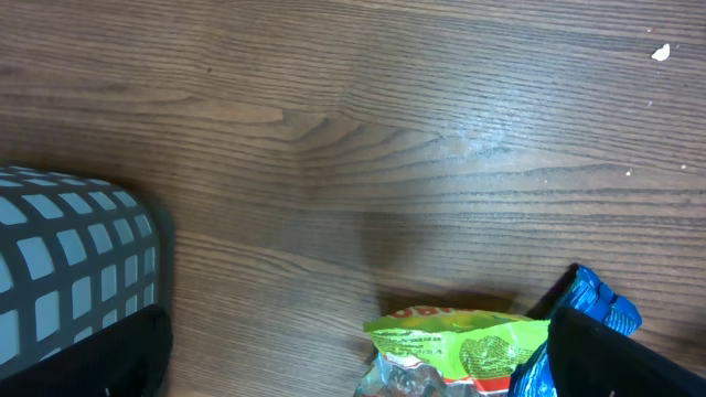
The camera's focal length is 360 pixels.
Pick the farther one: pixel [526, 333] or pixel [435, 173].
pixel [435, 173]

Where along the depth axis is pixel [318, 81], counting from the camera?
11.7 inches

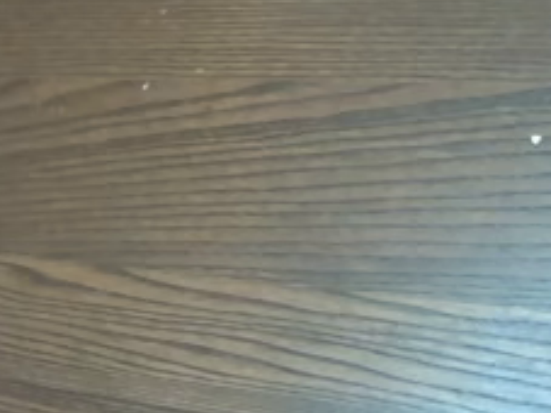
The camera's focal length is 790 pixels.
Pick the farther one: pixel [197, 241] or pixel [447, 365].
pixel [197, 241]

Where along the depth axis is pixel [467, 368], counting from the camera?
15.0 inches

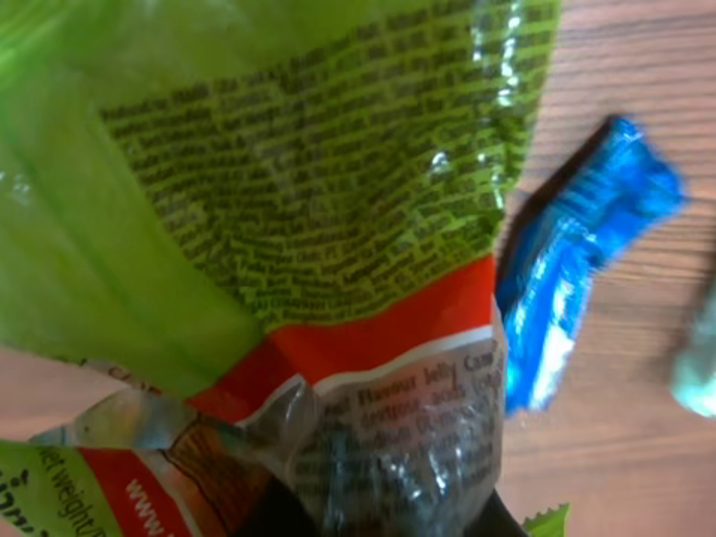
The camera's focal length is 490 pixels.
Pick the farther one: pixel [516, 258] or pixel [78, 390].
pixel [78, 390]

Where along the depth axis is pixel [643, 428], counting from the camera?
12.7 inches

